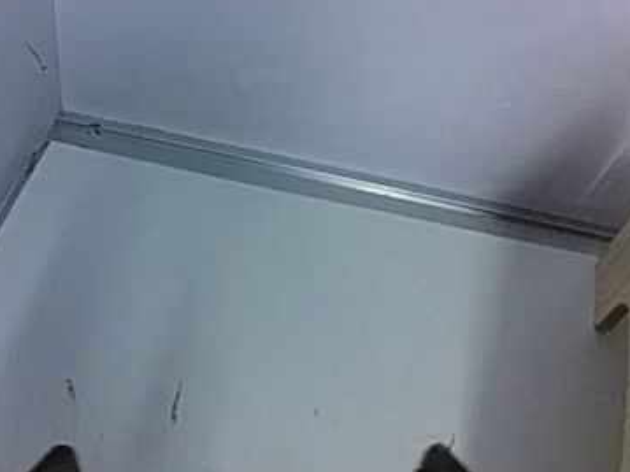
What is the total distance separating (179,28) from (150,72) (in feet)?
0.161

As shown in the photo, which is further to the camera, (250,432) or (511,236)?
(511,236)

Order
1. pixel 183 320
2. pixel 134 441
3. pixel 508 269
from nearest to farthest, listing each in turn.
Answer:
pixel 134 441 < pixel 183 320 < pixel 508 269

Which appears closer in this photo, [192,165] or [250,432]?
[250,432]

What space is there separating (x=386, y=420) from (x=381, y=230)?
152mm

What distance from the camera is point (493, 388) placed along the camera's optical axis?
1.259 feet

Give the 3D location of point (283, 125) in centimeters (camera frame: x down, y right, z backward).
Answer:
(-8.6, -2.4, -46.1)

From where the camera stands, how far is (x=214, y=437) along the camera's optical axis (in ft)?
1.071

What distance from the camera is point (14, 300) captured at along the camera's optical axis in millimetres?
349

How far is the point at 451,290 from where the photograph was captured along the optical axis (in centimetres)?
43.1

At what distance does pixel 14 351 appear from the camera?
0.327m

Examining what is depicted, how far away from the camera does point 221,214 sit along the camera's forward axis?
432 mm

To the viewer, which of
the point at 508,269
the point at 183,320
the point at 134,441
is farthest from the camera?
the point at 508,269

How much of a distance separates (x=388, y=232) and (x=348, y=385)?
0.436 feet

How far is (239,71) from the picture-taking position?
42.4cm

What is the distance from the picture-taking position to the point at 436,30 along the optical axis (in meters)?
0.388

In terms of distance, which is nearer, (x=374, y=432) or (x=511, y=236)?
(x=374, y=432)

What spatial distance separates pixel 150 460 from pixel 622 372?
33.8cm

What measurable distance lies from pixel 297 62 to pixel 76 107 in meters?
0.192

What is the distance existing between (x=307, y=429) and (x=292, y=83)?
242 mm

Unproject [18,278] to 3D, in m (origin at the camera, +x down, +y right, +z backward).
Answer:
(0.031, -0.193, -0.360)

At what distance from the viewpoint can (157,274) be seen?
387mm

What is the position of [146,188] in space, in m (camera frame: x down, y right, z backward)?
(-0.034, -0.125, -0.432)
